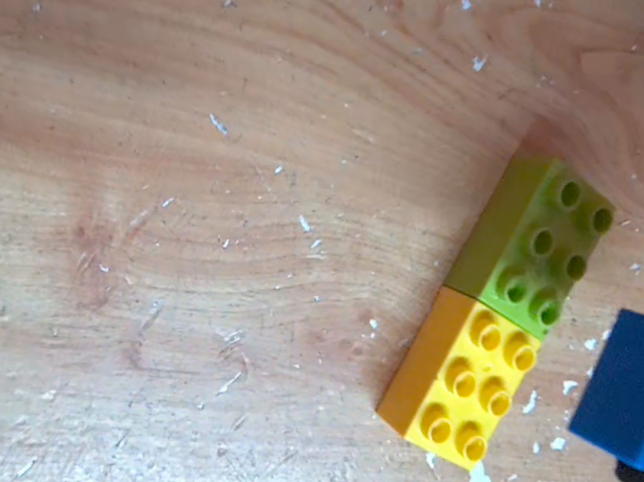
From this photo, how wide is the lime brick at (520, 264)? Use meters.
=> It's about 0.037 m across.
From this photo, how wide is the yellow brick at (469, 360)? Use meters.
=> It's about 0.037 m across.
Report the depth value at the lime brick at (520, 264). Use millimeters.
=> Depth: 206 mm.
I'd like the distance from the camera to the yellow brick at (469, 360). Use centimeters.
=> About 20.8 cm.
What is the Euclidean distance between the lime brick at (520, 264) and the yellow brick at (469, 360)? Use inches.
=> I get 1.3 in.
